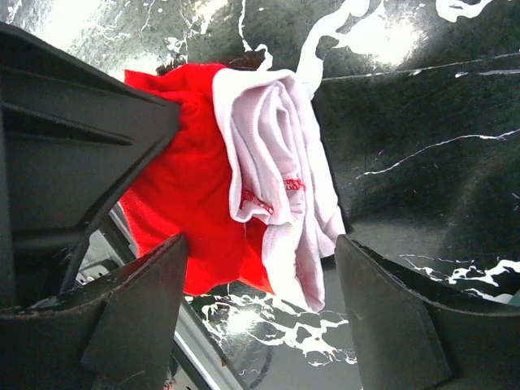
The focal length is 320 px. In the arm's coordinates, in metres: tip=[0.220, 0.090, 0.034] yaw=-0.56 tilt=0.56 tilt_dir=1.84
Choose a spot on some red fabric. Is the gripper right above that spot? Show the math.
Red fabric: pixel (179, 195)
Where the gripper would land: (259, 239)
Offset right in the image ~ -0.033 m
Offset up in the image ~ 0.022 m
Image right, in the arm's axes = (cos(yaw), sin(yaw)) = (cos(-0.56), sin(-0.56)) = (0.847, -0.531)
Image up, in the arm's axes = (-sin(yaw), cos(yaw)) = (0.531, 0.847)
Move = offset right * image right + offset up * image up = -0.033 * (0.847, -0.531) + 0.022 * (0.531, 0.847) = (-0.016, 0.036) m
Target = tip + move = (0.220, 0.090) + (-0.016, 0.036) = (0.204, 0.126) m
Distance to move = sqrt((-0.016)**2 + 0.036**2) = 0.039 m
Lined up (within 0.02 m)? 0.039 >= 0.02, so no
